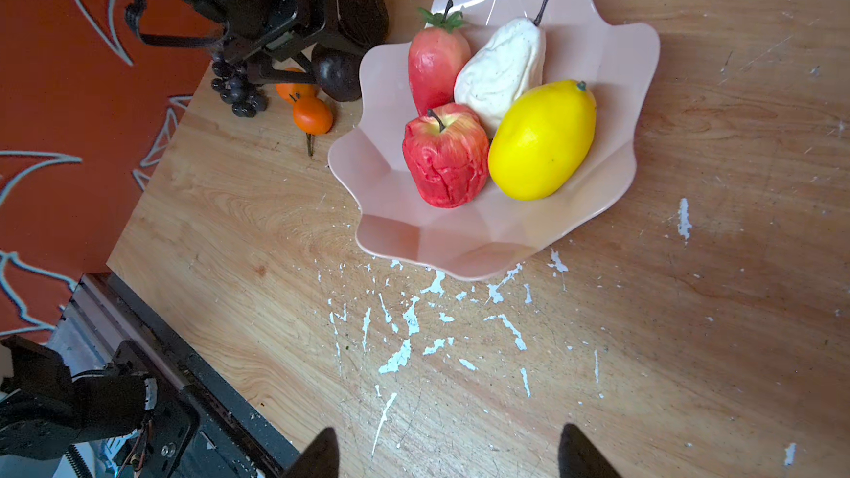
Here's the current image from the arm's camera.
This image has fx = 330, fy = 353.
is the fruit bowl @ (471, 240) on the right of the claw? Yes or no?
Yes.
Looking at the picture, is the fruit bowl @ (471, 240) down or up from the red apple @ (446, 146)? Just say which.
down
